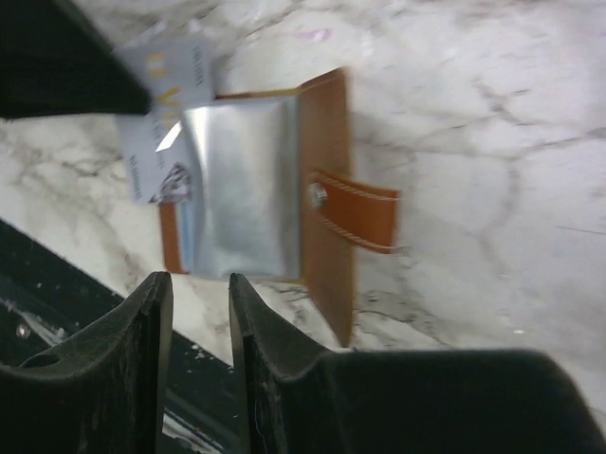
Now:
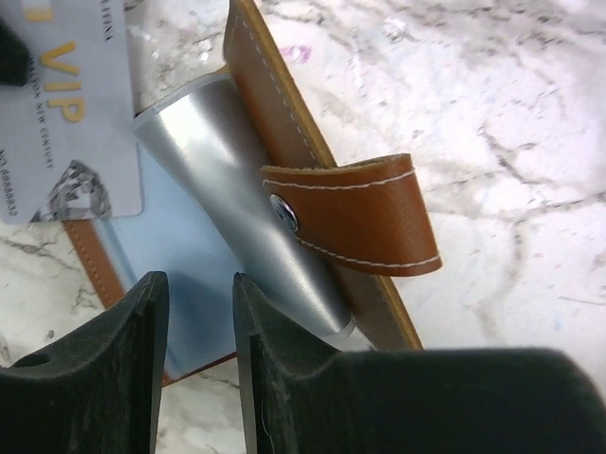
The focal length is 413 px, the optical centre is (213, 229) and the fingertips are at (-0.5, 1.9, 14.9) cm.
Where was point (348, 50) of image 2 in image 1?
[361, 28]
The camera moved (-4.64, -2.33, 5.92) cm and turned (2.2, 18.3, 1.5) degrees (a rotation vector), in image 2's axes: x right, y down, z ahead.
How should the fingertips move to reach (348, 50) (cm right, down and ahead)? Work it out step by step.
Same point in image 1: (361, 28)
Lens distortion: small
Without the rotation = (361, 28) rotated by (-2.2, -18.3, -1.5) degrees = (217, 56)
Shift in x = 217 - 348 = -131 px
Pixels from centre = 217 - 213 = 4 px
Depth = (focal length * move right - pixels from centre * move ahead) / shift = (413 * (-4.64) - 4 * 5.92) / (-131) = (-1916.32 - 23.68) / (-131) = -1940 / (-131) = 14.8 cm
Right of the camera = (x - centre x) * depth / focal length = (348 - 213) * 14.8 / 413 = 4.8 cm
Down from the camera = (y - centre y) * depth / focal length = (50 - 229) * 14.8 / 413 = -6.4 cm
Offset = (right, down, depth) - fingertips = (4.8, -6.4, 14.8) - (-0.5, 1.9, 14.9) = (5.3, -8.3, -0.1) cm
Would the fingertips close on that exact spot? no
